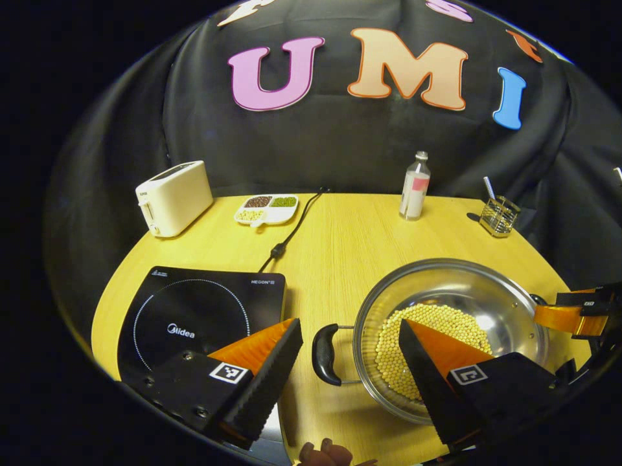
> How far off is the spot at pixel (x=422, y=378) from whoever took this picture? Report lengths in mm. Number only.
74
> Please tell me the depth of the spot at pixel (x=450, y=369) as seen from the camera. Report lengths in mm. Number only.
61
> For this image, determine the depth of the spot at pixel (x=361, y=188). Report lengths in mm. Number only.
605
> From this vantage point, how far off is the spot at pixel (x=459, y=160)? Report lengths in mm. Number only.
483
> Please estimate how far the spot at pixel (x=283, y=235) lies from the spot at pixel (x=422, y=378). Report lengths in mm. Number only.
393
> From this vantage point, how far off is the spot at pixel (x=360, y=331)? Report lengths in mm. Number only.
162
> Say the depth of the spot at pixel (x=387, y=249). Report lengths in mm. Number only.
377
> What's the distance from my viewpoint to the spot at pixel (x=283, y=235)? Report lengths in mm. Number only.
440
